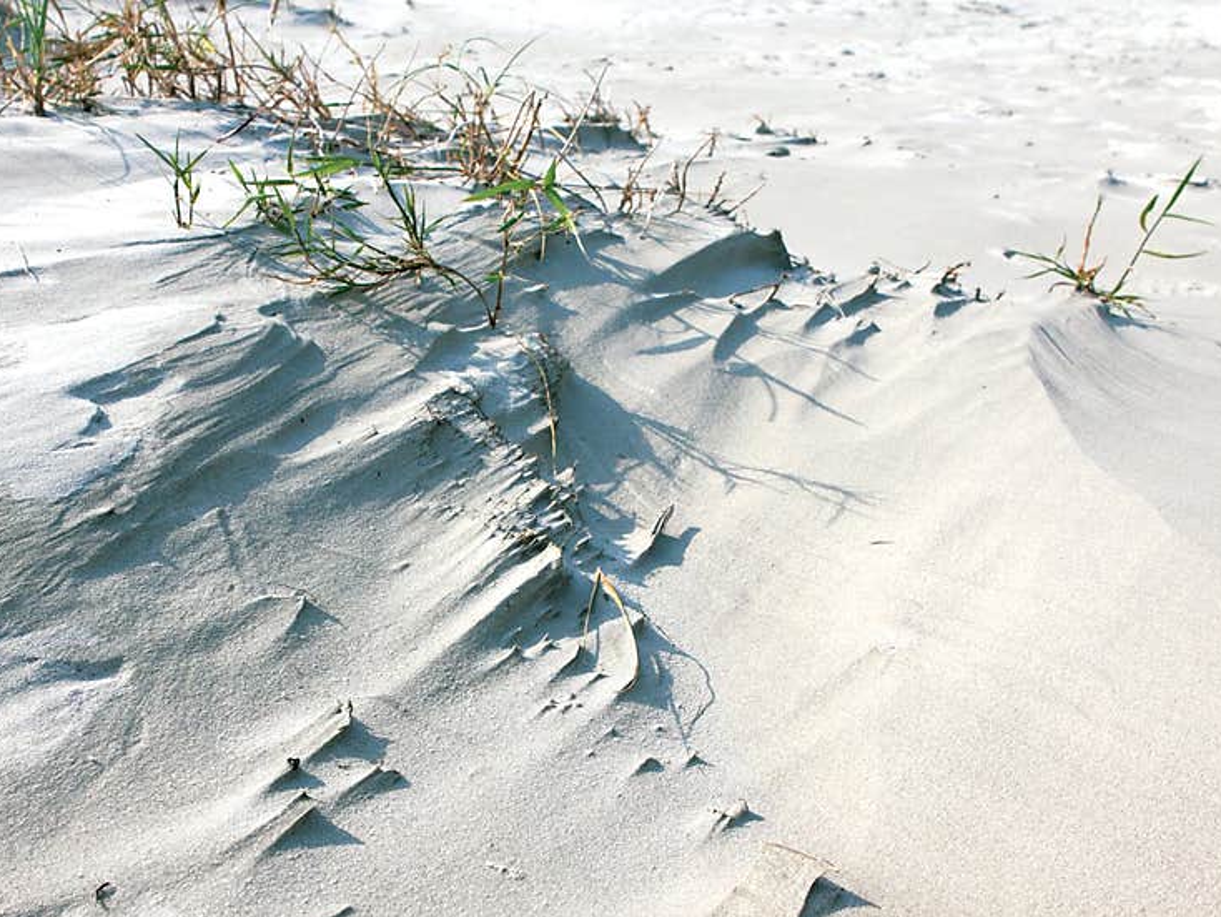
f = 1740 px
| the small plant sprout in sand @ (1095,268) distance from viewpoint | 1.37 metres |
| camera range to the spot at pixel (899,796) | 0.94 metres |
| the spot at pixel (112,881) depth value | 0.89 metres |
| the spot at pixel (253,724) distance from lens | 0.96 metres |
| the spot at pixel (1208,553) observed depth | 1.07 metres |
